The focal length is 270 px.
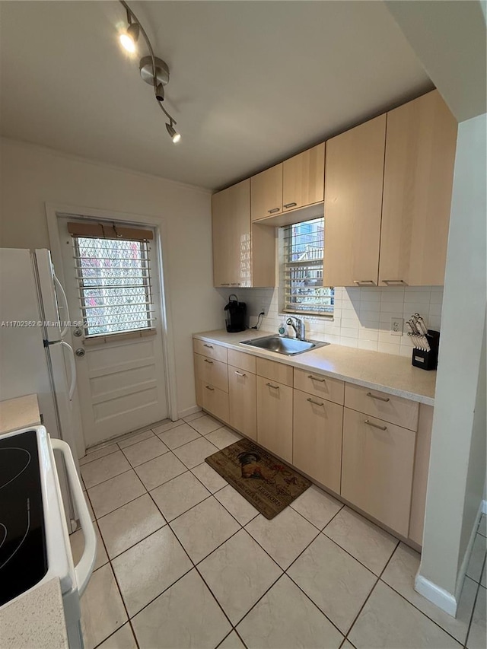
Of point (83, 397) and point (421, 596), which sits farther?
point (83, 397)

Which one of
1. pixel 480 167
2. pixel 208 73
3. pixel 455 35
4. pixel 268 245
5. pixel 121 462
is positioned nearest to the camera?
pixel 455 35

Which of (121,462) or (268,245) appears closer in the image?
(121,462)

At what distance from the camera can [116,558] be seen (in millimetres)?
1474

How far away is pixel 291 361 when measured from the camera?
1901 mm

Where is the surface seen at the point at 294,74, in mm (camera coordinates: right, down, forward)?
(256, -1245, 1330)

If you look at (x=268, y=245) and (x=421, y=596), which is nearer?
(x=421, y=596)

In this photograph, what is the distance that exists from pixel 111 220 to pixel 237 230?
1149mm

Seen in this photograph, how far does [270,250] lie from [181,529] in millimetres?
2355

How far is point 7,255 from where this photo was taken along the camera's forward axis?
4.44 ft

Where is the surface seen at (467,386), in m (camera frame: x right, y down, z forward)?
(0.88, 0.25, 1.05)

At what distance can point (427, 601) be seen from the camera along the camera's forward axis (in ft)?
4.10

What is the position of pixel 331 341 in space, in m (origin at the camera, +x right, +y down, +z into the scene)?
(0.77, 0.15, 2.34)

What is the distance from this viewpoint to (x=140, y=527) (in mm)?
1656

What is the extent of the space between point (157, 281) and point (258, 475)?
2.00 m

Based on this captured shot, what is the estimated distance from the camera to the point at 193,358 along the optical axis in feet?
9.93

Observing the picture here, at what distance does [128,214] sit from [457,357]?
2591 mm

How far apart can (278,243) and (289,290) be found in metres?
0.49

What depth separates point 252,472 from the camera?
2088 millimetres

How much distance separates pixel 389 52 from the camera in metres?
1.20

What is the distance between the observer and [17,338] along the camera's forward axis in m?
1.42

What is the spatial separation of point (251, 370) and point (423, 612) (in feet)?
5.19

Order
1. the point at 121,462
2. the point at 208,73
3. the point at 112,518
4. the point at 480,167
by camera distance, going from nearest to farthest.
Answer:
the point at 480,167, the point at 208,73, the point at 112,518, the point at 121,462
